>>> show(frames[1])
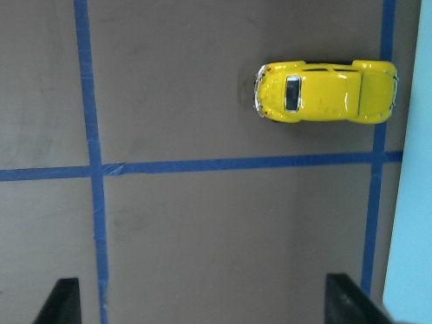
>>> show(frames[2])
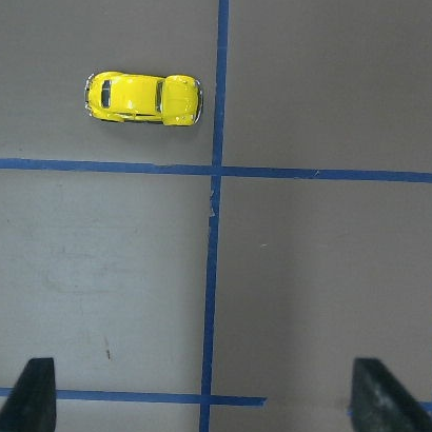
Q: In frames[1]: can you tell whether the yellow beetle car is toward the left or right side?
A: right
